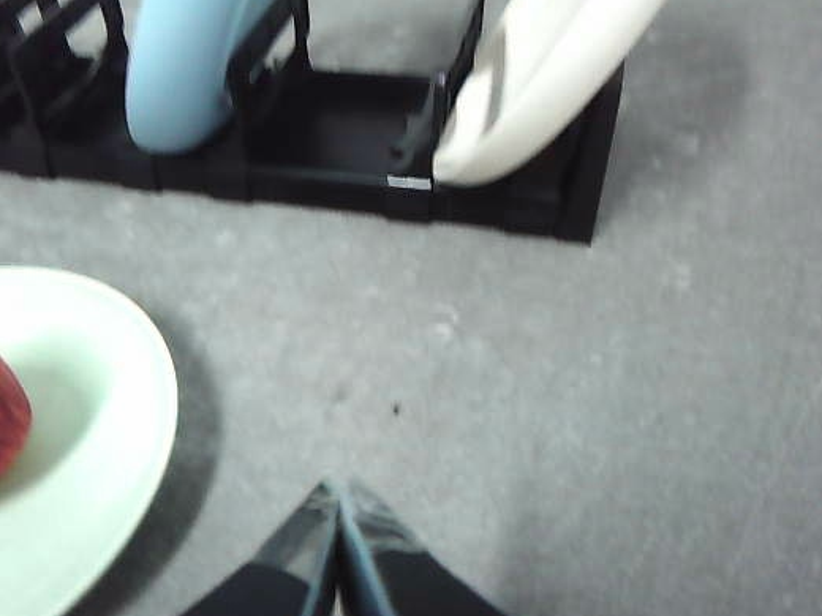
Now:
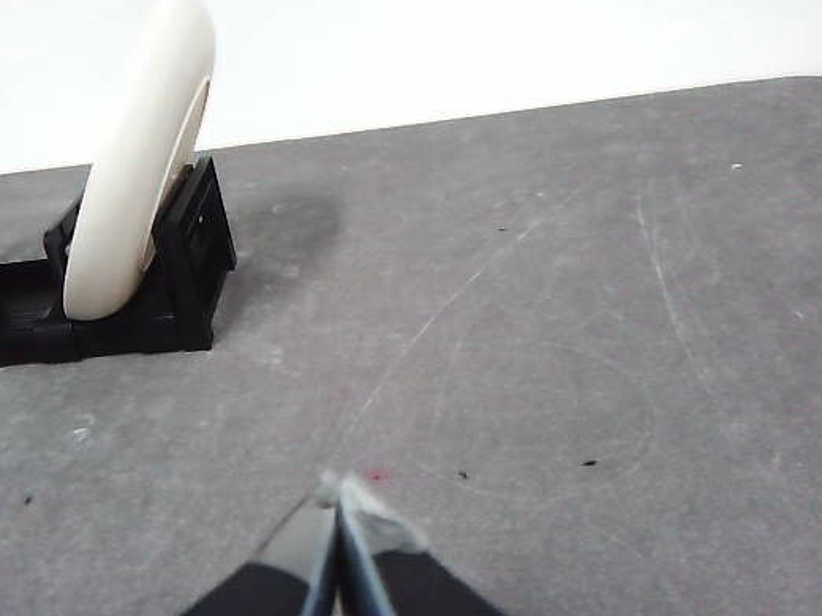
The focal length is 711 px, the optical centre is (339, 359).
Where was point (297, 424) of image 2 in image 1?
[725, 393]
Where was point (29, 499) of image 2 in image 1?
[397, 410]
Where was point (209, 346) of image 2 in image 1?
[588, 241]
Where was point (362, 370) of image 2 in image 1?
[808, 330]
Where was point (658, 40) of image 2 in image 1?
out of view
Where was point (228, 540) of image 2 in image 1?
[651, 543]
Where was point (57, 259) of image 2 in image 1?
[438, 102]
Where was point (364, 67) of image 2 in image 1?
out of view
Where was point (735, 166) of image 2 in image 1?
out of view
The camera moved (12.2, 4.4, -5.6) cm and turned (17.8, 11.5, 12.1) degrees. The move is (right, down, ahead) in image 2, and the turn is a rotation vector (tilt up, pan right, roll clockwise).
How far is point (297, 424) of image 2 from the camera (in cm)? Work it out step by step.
Match in image 1: (725, 393)
Lens distortion: small
Corrected for the turn = (725, 393) rotated by (-17.8, -11.5, -12.1) degrees = (591, 545)
Parallax in x = 591 - 297 = 294 px
Pixels from centre = 591 - 339 = 252 px
Depth = (focal length * move right - pixels from centre * move ahead) / parallax = (711 * 12.2 - 252 * (-5.6)) / 294 = (8674.2 - (-1411.2)) / 294 = 10085.4 / 294 = 34.3 cm
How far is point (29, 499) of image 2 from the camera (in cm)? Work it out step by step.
Match in image 1: (397, 410)
Lens distortion: small
Corrected for the turn = (397, 410) rotated by (-17.8, -11.5, -12.1) degrees = (288, 645)
Parallax in x = 288 - 29 = 259 px
Pixels from centre = 288 - 339 = -51 px
Depth = (focal length * move right - pixels from centre * move ahead) / parallax = (711 * 12.2 - (-51) * (-5.6)) / 259 = (8674.2 - 285.6) / 259 = 8388.6 / 259 = 32.4 cm
